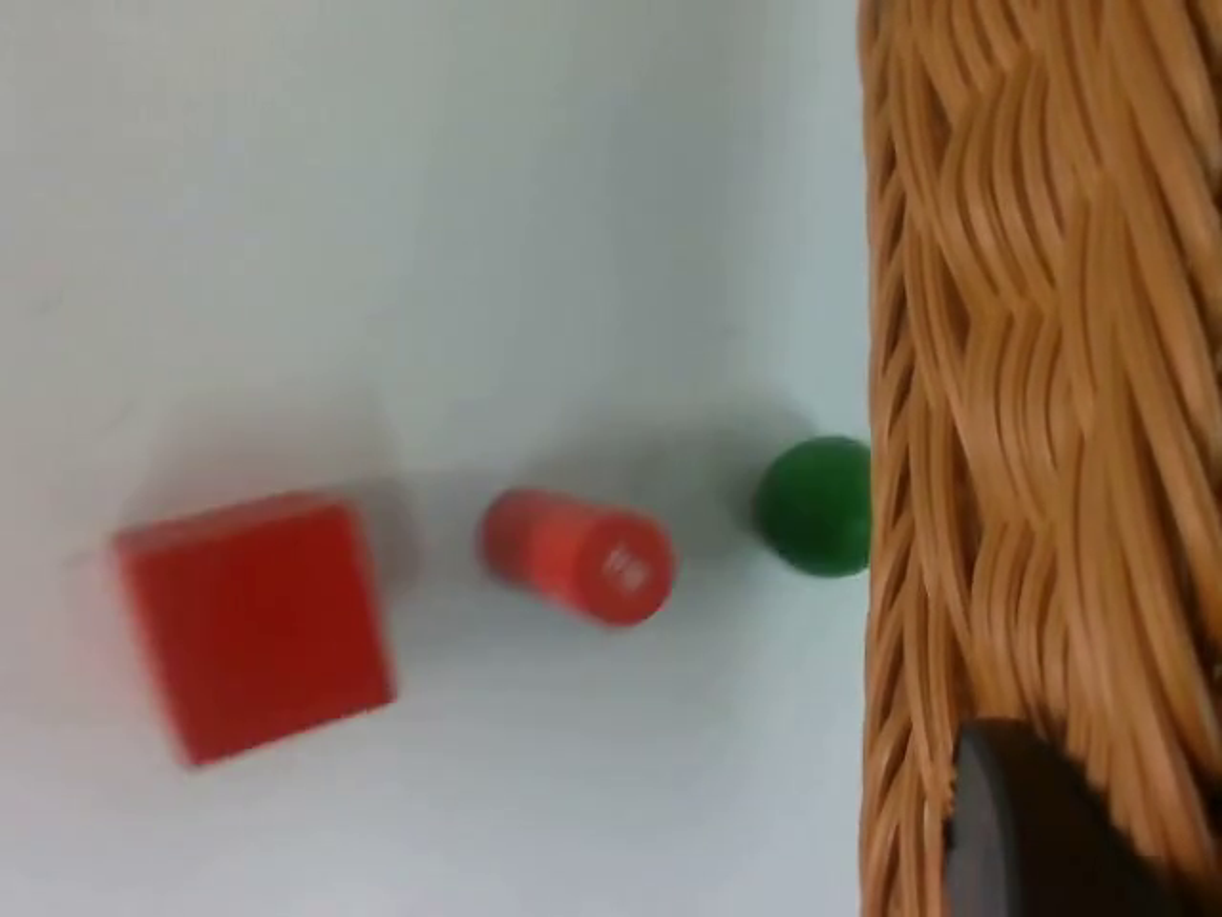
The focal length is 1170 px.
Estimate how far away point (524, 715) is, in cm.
34.9
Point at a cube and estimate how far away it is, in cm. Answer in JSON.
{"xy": [251, 621], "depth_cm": 25.6}
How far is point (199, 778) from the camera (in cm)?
30.7
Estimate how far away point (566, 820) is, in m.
0.356
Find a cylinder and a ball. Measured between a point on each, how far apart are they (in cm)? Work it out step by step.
Cylinder: at (575, 554), depth: about 27.8 cm
Ball: at (816, 503), depth: about 35.6 cm
Offset in the image plane: about 7.1 cm
Depth offset = 35.6 - 27.8 = 7.8 cm
Total distance = sqrt(offset in the image plane^2 + depth offset^2) = sqrt(7.1^2 + 7.8^2) = 10.5 cm
